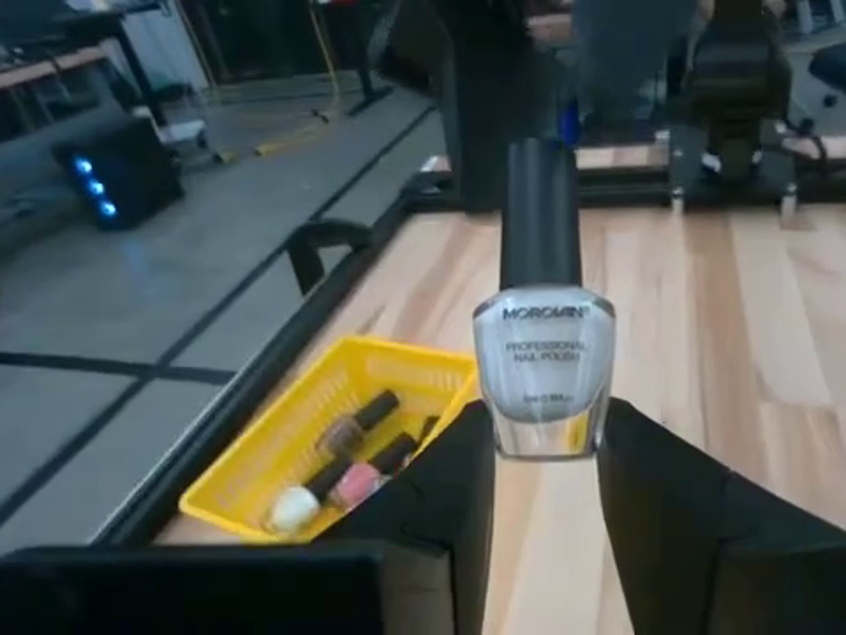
To aim at the bottle at pixel (541, 362), must I shift up or down in what my camera sees?
Answer:
up
Tell me how far into the scene the bottle at pixel (541, 362) sits, measured from the camera. Answer in inches.
Answer:
about 4 in
